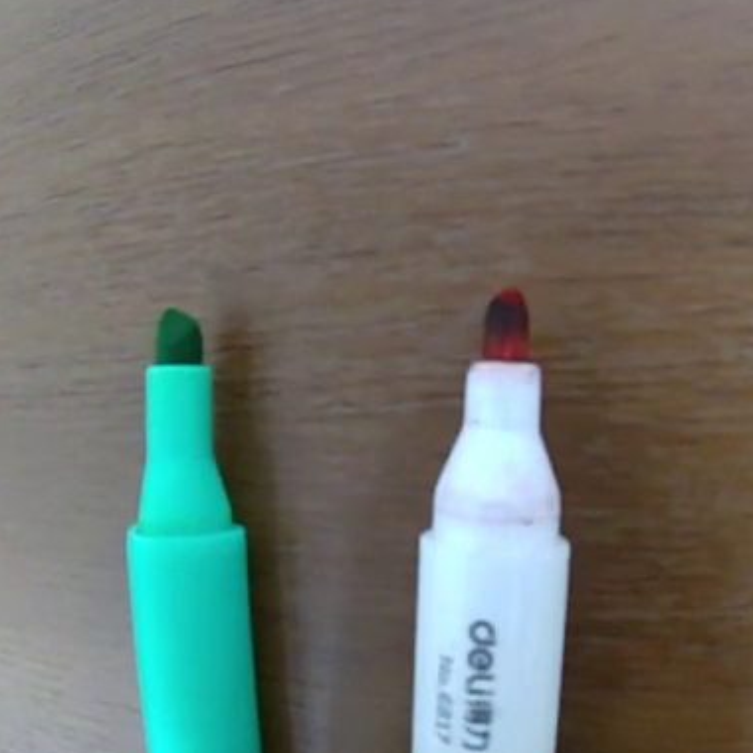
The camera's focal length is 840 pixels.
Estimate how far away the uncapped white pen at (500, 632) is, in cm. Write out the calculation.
True span ≈ 1.5 cm
Edge pixels: (416, 627), (565, 637)
Apparent span = sqrt((565 - 416)^2 + (637 - 627)^2) = 149 px
Distance from the camera = focal length * true span / apparent span = 840 * 1.5 / 149 = 8.5 cm
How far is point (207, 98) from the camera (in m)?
0.10
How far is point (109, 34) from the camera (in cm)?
10.7
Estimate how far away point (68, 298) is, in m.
0.11
